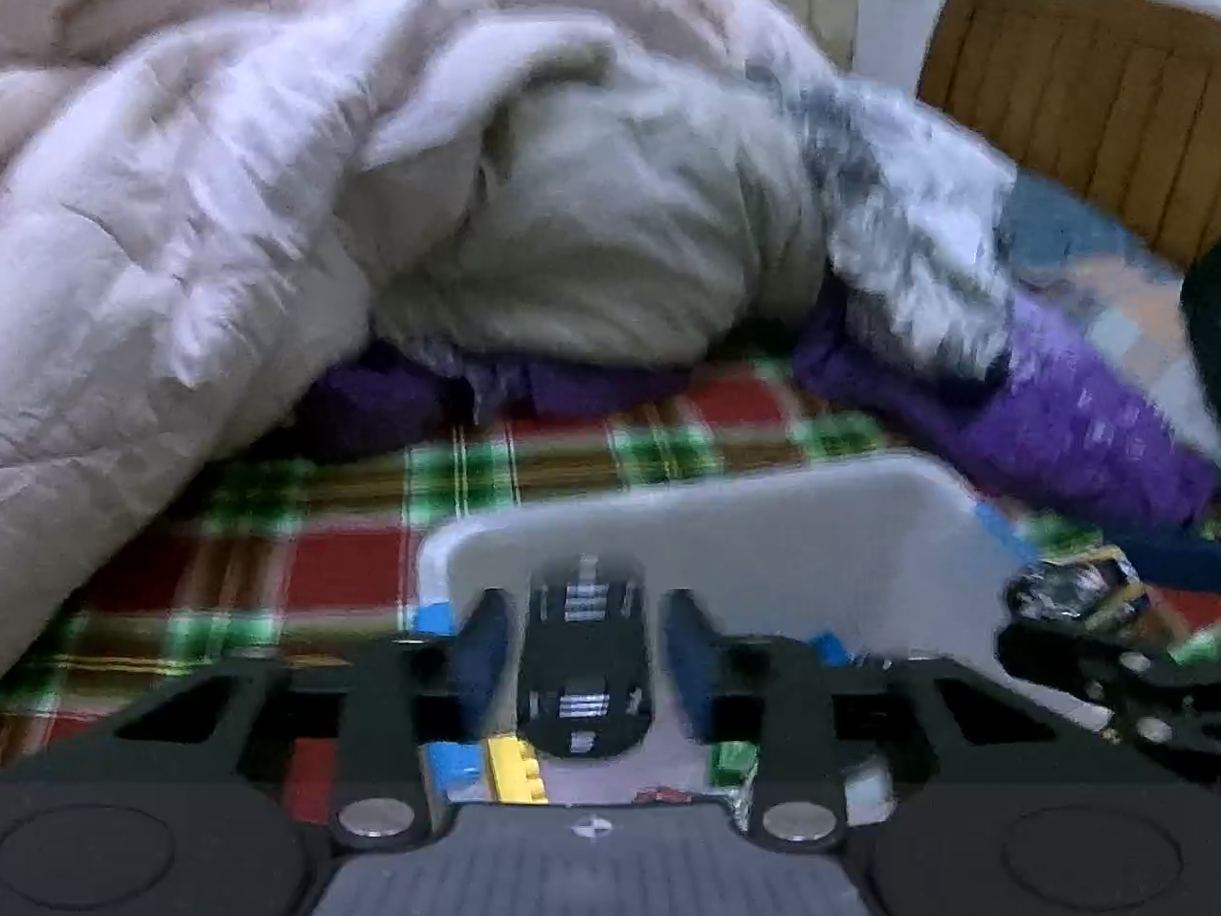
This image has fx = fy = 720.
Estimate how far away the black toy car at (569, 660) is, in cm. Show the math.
Physical size ≈ 2.4 cm
Endpoints: (520, 660), (651, 660)
Size in pixels = 651 − 520 = 131 px
Depth = focal length × physical size / size in pixels = 720 × 2.4 / 131 = 13.2 cm
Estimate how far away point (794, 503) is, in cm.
34.3
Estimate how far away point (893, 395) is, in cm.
61.0
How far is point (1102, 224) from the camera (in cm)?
89.6
